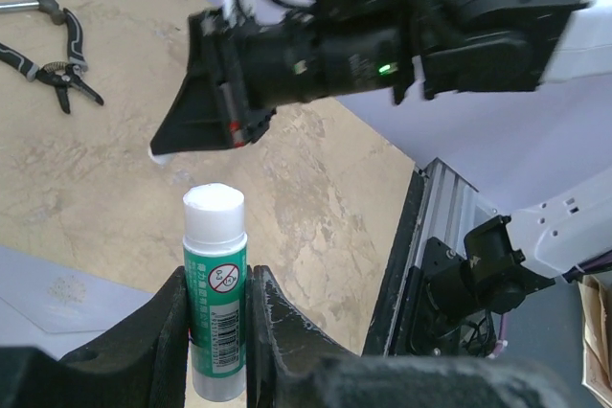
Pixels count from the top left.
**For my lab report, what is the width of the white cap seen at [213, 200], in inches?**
0.6in.

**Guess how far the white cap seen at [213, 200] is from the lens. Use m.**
0.114m.

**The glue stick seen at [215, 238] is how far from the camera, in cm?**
11.6cm.

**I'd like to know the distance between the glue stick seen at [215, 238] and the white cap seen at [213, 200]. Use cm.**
1.1cm.

